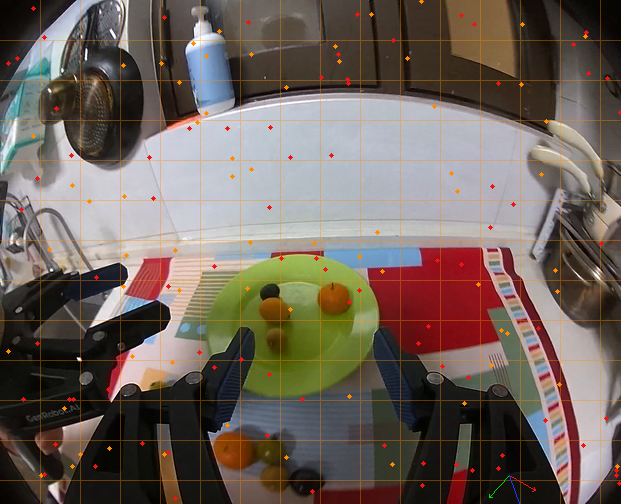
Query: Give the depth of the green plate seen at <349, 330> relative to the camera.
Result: 269 millimeters
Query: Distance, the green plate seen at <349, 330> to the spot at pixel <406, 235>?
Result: 178 millimeters
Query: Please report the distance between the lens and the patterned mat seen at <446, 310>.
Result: 284 millimeters
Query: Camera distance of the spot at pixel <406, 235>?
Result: 349 millimeters
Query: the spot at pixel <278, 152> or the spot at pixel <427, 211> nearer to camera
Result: The spot at pixel <278, 152>
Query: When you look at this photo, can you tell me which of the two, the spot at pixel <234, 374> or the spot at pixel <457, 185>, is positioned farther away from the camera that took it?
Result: The spot at pixel <457, 185>
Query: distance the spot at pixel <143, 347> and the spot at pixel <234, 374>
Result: 298 millimeters
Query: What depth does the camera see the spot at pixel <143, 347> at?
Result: 271 millimeters
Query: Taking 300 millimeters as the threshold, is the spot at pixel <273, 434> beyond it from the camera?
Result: No
